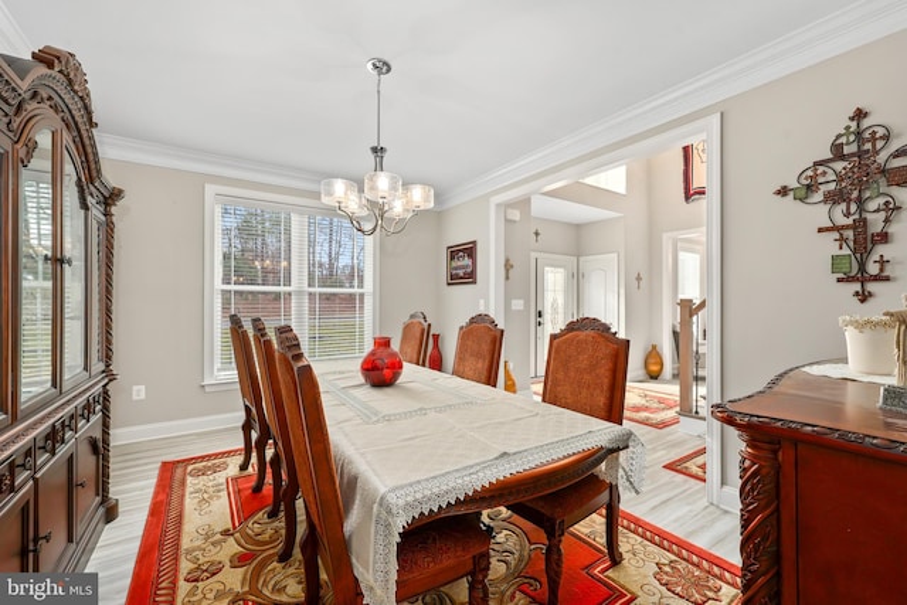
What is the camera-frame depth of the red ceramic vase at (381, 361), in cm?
211.3
